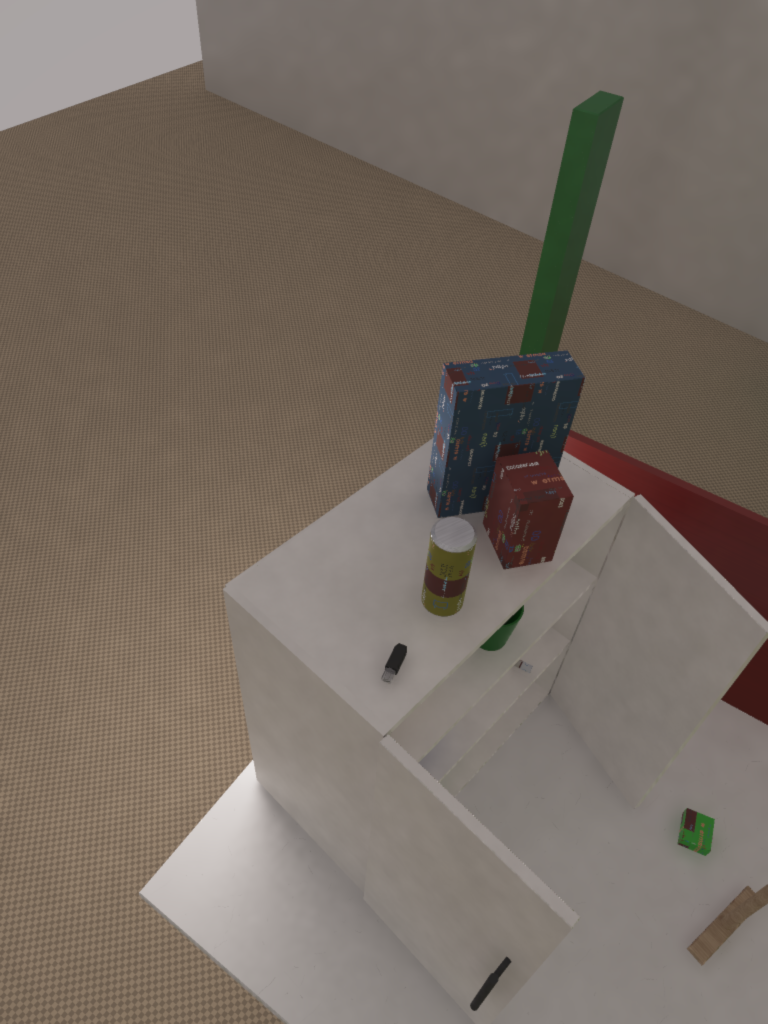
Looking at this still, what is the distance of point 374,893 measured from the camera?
118.3 cm

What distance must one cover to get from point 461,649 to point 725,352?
3.102 m

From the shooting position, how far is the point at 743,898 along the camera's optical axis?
4.188ft

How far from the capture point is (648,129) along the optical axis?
3.423 m

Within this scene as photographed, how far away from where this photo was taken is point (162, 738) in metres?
2.109

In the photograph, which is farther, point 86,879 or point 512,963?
point 86,879

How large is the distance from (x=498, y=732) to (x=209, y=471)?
1.708 m

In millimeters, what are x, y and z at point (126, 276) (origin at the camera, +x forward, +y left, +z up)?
(3673, 1240, 1134)

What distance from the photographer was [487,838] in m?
0.767

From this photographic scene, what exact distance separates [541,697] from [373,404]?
183.5 centimetres

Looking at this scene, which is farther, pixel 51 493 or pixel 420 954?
pixel 51 493

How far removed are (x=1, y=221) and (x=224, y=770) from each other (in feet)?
10.855

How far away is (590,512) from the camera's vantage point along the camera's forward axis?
1079 mm

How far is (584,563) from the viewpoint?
124.5 cm

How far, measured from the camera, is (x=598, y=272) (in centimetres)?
391.9

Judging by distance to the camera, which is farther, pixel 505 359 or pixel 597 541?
pixel 597 541

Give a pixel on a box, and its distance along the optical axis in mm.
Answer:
(696, 831), 1335 mm

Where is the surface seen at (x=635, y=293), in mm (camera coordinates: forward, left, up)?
(3800, -1253, 1089)
